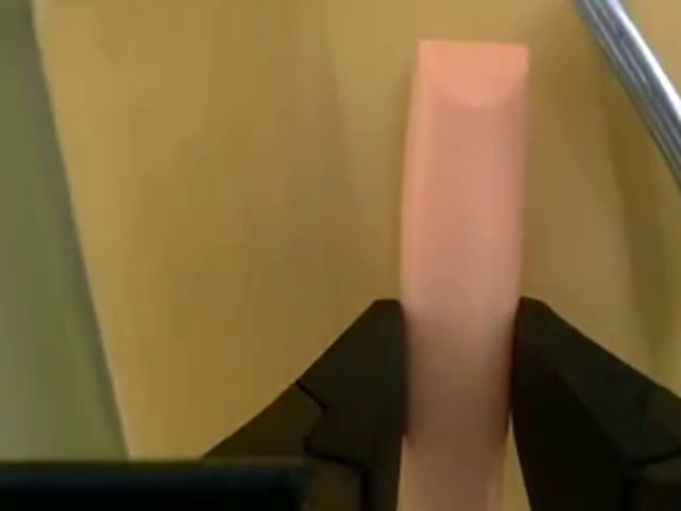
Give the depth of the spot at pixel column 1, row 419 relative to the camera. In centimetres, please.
13.6 cm

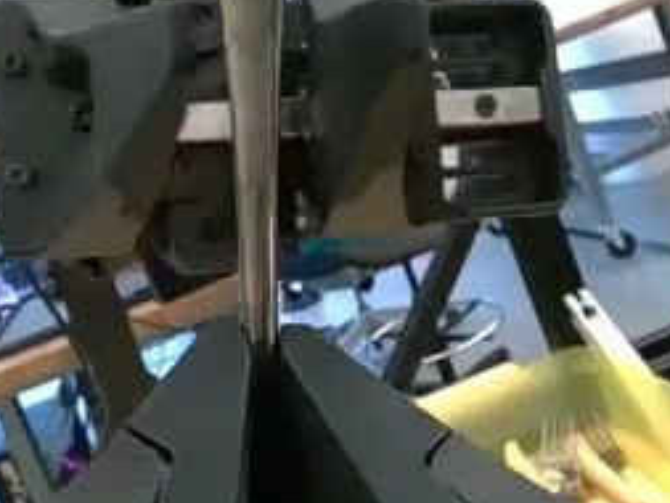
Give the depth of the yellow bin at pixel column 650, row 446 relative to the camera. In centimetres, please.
66.2 cm

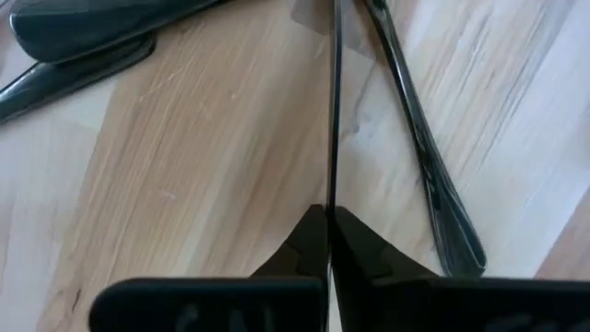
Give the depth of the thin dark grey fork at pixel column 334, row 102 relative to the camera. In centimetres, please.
9.7 cm

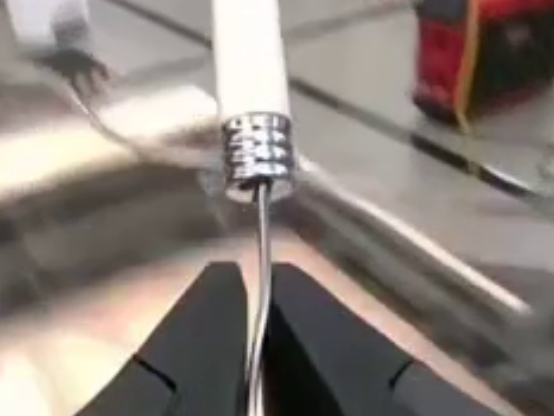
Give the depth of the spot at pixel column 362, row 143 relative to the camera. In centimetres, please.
223.2 cm

